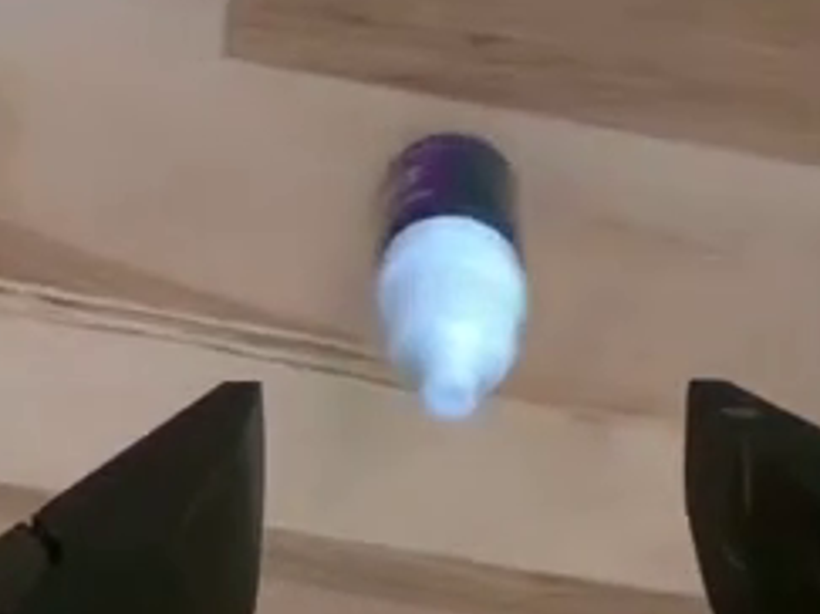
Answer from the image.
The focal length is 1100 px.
How far should the jaws open to grab the small bottle seen at (x=450, y=251)?
1: 0.7 inches
2: 3.2 inches
3: 1.5 inches
4: 7.0 inches
1
Say the depth of the small bottle seen at (x=450, y=251).
1: 0.6 inches
2: 1.2 inches
3: 2.5 inches
4: 5.0 inches
4
